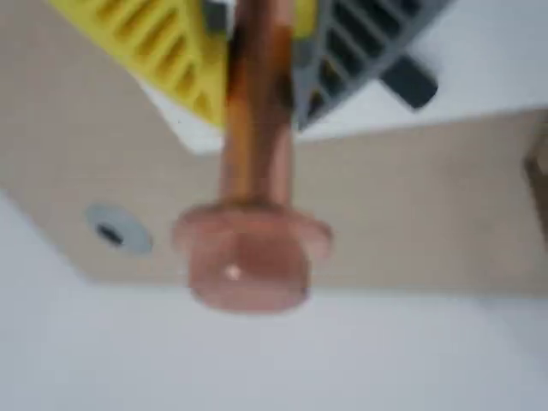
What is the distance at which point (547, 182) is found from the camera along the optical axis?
0.863 feet

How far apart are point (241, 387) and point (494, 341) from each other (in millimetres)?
220

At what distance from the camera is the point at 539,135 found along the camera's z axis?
267 millimetres

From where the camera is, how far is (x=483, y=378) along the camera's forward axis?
0.326 metres

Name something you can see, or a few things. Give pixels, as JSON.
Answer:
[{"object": "bolt", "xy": [253, 171]}]

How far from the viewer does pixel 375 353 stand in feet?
1.166

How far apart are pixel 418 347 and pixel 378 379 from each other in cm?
4.6

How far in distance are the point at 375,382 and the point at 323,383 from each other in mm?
46

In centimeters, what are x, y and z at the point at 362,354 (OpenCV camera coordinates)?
(8.9, 14.1, 35.7)

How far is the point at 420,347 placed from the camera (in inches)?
13.62

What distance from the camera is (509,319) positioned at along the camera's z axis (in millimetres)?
328

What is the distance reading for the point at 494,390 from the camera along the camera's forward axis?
0.324 meters

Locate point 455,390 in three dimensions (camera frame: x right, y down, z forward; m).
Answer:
(0.163, 0.162, 0.333)

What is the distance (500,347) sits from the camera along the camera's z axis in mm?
324

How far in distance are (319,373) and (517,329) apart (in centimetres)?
17.1
